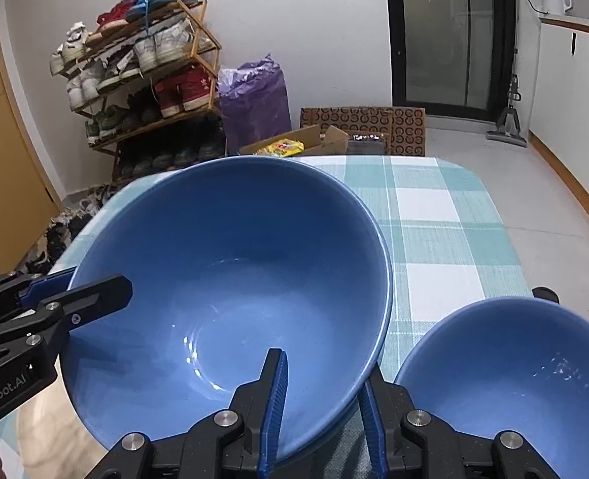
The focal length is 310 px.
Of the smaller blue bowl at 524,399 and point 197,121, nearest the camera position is the smaller blue bowl at 524,399.
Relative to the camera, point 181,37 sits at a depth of 34.0 inches.
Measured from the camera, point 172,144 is 49.2 inches away.
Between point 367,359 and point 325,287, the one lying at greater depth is point 325,287.
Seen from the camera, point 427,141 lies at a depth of 61.5 inches.
